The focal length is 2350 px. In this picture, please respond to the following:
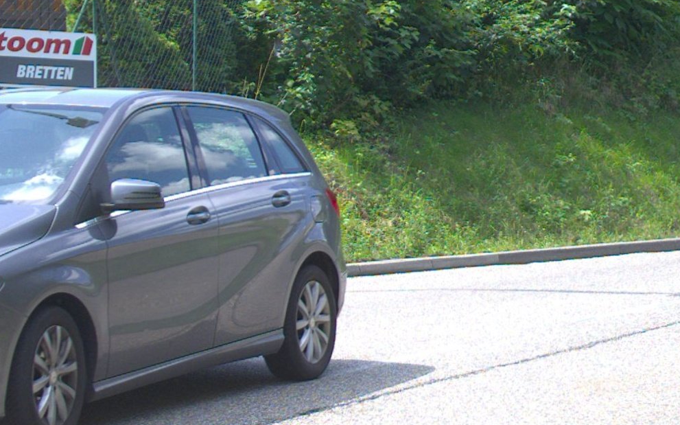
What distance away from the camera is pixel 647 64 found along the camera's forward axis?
2863 cm

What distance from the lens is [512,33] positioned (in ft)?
84.6

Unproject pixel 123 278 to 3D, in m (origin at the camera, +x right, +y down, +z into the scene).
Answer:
(-0.97, 0.29, 10.64)

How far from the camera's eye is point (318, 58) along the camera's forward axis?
77.1 feet

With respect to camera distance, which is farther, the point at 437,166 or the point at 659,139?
the point at 659,139

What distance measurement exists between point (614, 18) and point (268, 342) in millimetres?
16722

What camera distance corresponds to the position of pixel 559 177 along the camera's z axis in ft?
82.0

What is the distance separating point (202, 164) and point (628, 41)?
663 inches

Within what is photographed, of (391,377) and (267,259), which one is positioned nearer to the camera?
(267,259)

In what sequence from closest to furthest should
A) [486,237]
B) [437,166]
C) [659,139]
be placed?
1. [486,237]
2. [437,166]
3. [659,139]

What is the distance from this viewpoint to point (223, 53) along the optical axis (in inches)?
908

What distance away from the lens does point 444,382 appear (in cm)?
1263

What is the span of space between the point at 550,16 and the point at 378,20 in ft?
10.6

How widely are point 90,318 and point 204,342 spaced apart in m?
1.01

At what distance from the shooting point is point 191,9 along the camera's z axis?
2284cm

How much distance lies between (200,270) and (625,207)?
1443 centimetres

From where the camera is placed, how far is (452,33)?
83.4 ft

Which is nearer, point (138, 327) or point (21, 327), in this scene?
point (21, 327)

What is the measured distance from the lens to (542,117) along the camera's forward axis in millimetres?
26192

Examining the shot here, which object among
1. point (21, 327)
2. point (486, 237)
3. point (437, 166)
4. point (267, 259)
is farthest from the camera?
point (437, 166)

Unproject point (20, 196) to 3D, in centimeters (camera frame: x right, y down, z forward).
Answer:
(-147, -8, 1092)

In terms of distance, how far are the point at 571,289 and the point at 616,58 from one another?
10.6 meters

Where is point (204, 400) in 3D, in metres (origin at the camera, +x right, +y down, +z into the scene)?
(-0.67, 0.93, 11.81)
